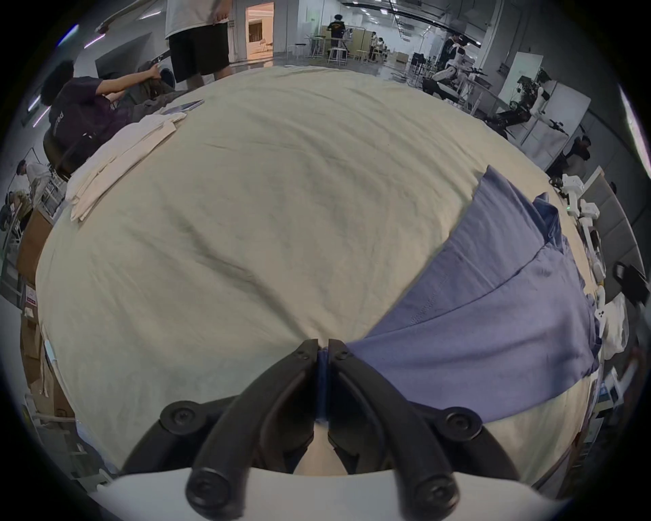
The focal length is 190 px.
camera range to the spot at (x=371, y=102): 30.2 centimetres.
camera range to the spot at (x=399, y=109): 30.7 centimetres.
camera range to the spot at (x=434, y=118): 32.4 centimetres.
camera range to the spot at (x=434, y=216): 16.6 centimetres.
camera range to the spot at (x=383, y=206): 16.4 centimetres.
